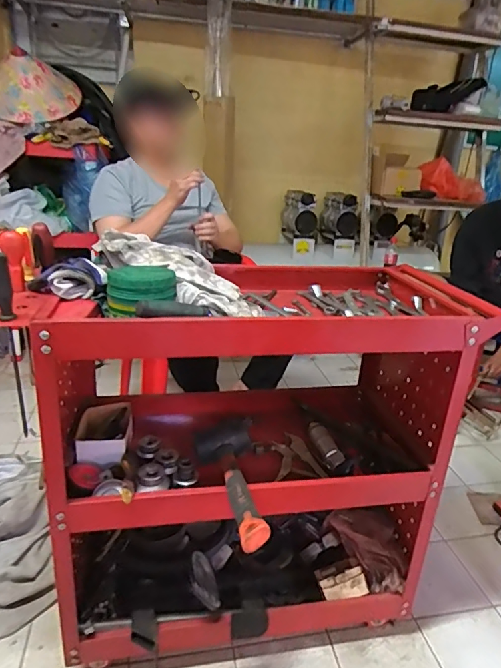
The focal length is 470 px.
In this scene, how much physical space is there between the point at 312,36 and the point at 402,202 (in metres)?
0.89

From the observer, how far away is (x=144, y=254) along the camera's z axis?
796 mm

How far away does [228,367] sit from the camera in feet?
7.28

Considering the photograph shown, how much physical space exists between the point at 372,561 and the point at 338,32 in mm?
2294

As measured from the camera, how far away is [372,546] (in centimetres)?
93.3

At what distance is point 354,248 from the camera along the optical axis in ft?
8.26

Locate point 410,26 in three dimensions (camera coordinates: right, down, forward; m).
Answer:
(0.737, -1.409, 2.156)

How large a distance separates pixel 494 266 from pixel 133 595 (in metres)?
1.76

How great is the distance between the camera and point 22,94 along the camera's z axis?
5.717 feet

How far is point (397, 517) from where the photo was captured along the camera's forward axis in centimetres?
96.7

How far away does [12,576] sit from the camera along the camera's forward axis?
1018mm

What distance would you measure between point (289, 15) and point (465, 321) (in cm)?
196.5

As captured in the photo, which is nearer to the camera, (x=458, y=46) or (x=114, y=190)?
(x=114, y=190)

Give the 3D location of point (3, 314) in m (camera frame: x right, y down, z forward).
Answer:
(-0.332, -0.026, 0.644)

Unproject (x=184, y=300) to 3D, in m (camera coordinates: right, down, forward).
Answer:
(-0.097, -0.050, 0.696)

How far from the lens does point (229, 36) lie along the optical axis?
203.3 centimetres

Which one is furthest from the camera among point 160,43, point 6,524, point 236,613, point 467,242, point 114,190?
point 160,43

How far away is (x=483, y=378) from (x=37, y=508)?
63.16 inches

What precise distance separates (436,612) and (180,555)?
1.875 ft

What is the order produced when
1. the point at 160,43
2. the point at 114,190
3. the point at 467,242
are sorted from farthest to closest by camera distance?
the point at 160,43
the point at 467,242
the point at 114,190

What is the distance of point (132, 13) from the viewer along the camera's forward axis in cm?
207.9

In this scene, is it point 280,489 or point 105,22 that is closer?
point 280,489

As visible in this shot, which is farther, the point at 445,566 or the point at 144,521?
the point at 445,566
